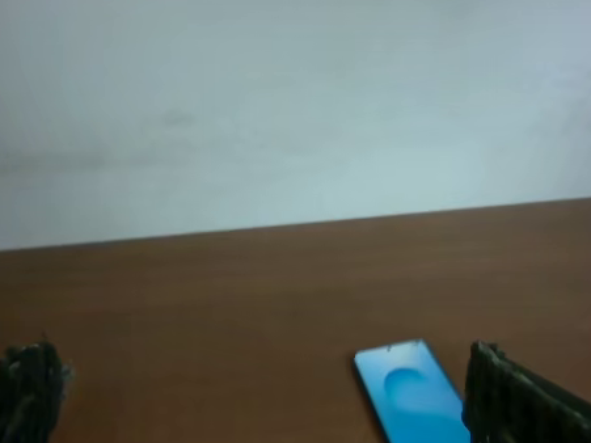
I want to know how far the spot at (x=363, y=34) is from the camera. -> Somewhere near 513 millimetres.
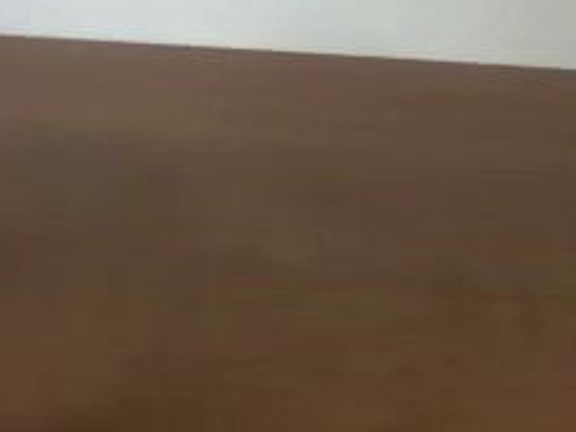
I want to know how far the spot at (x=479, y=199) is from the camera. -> Somewhere near 453 millimetres.
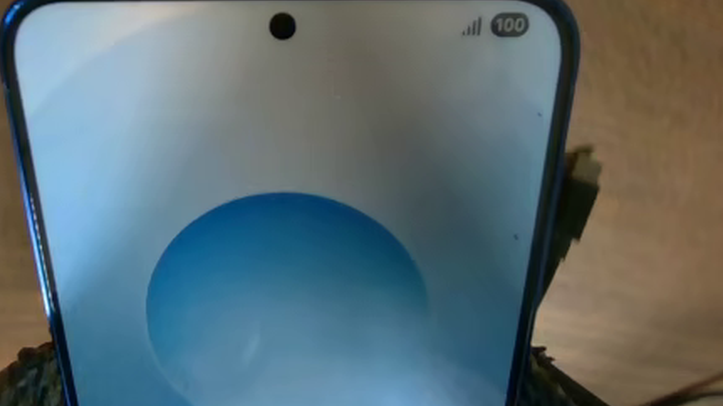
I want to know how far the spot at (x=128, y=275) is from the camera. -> Somewhere near 79 millimetres.
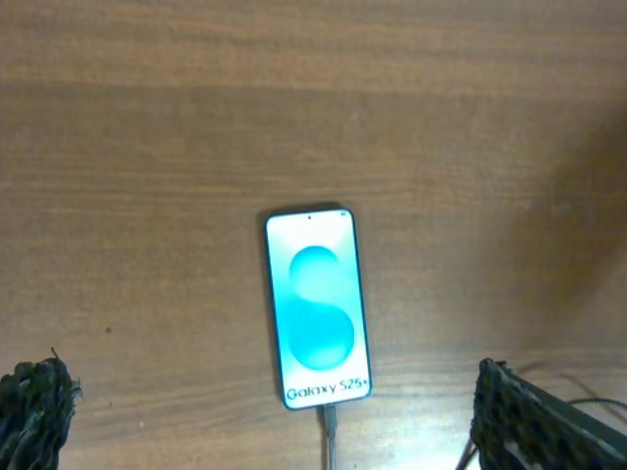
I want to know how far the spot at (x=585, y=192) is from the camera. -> Somewhere near 431 millimetres.
